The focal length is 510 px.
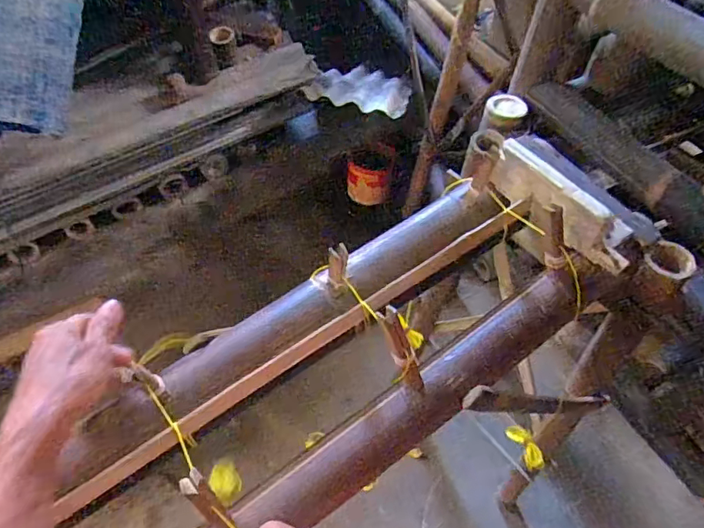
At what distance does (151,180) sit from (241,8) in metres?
0.509

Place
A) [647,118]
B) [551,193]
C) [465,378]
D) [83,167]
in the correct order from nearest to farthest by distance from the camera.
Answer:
[465,378] < [551,193] < [647,118] < [83,167]

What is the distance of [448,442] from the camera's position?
1196mm

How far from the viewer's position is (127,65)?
1241 mm

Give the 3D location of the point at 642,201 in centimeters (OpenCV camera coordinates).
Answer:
(49.8, -10.8, 89.0)

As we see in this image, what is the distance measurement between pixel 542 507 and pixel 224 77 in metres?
1.313

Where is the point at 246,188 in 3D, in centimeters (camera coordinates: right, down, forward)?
(-32.1, -23.0, 153.9)

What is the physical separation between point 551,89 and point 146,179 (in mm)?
1015

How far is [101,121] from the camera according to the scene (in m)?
1.249

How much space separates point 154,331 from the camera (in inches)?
57.49

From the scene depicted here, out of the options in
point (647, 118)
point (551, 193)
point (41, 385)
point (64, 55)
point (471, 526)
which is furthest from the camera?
point (471, 526)

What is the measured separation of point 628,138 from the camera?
0.878 meters

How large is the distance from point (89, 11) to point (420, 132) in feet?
2.888

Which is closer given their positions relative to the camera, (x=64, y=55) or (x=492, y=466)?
(x=64, y=55)

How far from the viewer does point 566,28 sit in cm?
90.0

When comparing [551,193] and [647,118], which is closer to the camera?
[551,193]

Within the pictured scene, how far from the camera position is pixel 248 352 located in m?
0.464

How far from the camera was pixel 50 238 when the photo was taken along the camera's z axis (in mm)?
1238

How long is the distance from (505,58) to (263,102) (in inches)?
25.76

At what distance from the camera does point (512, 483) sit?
1.156 meters

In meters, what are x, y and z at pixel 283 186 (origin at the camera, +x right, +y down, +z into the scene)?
(-0.214, -0.240, 1.576)

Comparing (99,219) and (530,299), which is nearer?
(530,299)

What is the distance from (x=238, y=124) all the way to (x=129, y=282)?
541mm
